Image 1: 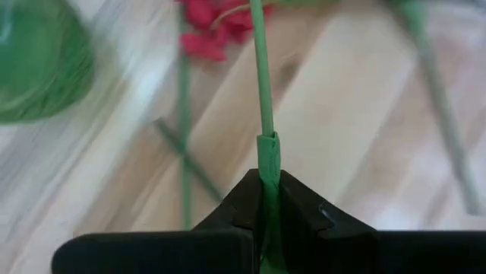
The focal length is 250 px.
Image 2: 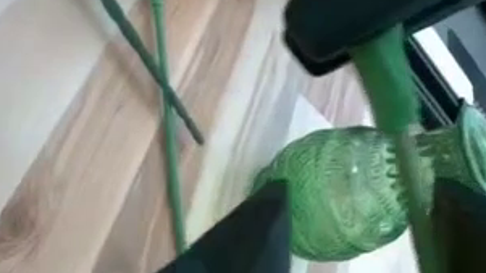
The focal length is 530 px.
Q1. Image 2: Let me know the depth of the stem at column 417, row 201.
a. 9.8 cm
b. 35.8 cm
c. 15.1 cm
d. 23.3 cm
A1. a.

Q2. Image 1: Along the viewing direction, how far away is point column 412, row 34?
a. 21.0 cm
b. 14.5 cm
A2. a.

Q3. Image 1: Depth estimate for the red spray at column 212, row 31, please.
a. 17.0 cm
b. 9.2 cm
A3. a.

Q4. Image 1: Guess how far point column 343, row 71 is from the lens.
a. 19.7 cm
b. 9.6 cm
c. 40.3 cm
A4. a.

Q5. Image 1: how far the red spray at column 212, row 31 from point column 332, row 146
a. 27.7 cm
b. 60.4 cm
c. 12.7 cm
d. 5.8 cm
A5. c.

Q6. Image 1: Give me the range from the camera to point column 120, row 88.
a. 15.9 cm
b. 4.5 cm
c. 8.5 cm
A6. a.

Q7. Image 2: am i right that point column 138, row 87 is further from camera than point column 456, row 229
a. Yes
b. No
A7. a.

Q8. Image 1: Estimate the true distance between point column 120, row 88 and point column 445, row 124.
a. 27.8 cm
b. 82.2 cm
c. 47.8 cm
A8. a.

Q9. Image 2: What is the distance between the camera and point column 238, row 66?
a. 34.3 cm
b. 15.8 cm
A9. a.

